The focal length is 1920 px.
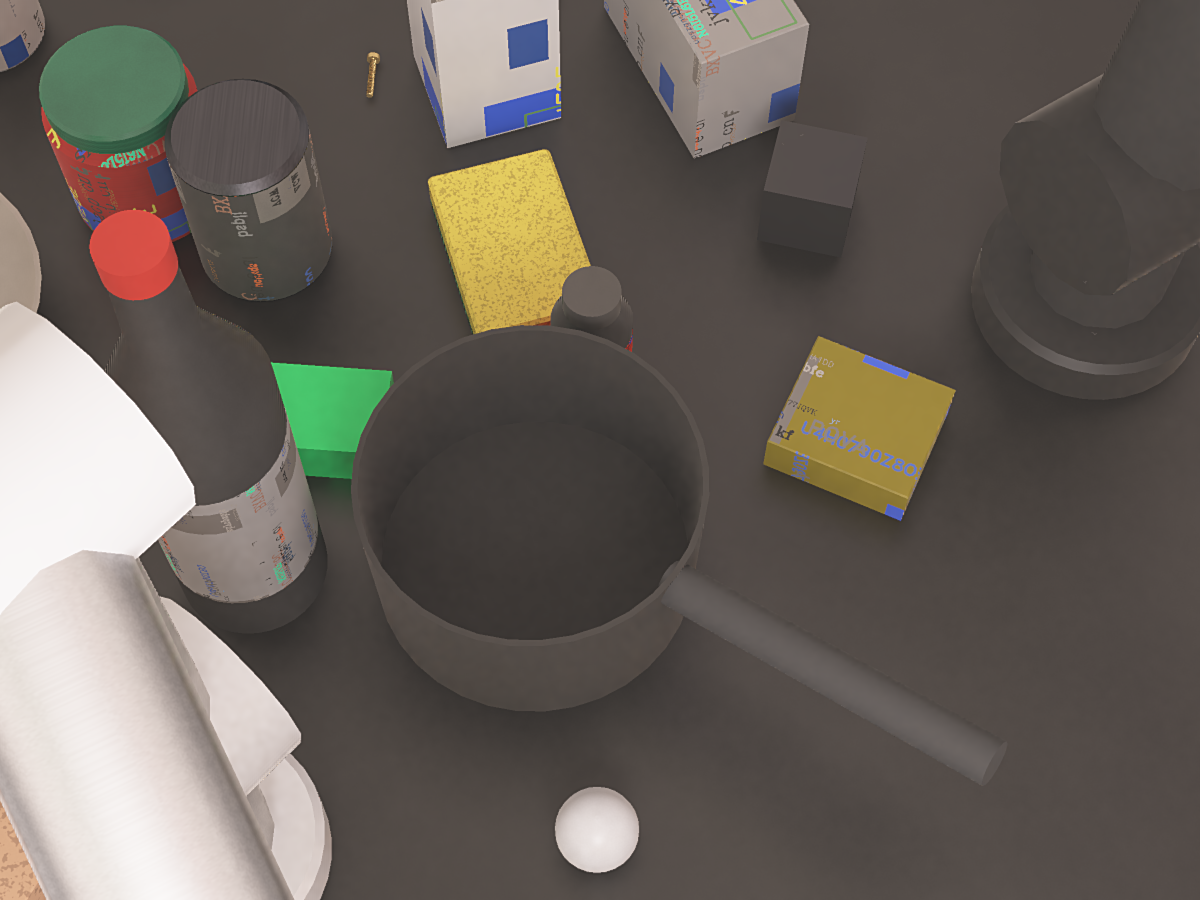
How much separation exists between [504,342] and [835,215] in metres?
0.21

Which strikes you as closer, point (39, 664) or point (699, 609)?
point (39, 664)

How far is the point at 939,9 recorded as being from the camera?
116.2 centimetres

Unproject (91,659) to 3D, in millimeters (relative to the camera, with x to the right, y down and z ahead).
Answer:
(-146, 60, 551)

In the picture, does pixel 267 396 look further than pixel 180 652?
Yes

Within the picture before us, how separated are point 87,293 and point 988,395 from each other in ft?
1.64

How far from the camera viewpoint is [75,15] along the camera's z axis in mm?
1157

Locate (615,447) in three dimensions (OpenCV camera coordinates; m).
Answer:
(0.008, -0.001, 1.020)

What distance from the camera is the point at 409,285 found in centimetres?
107.0

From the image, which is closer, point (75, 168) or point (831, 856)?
point (831, 856)

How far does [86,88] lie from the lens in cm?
100.5

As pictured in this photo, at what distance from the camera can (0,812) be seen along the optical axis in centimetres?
89.3

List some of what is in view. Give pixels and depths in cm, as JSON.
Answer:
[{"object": "sponge", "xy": [507, 239], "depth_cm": 105.6}, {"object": "bolt", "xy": [372, 69], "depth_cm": 113.3}]

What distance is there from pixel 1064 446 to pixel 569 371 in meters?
0.27

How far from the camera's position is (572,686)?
92.9 cm

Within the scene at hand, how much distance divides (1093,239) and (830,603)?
0.736 feet

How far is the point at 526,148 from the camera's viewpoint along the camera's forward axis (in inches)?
43.84

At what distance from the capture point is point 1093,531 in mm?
1003
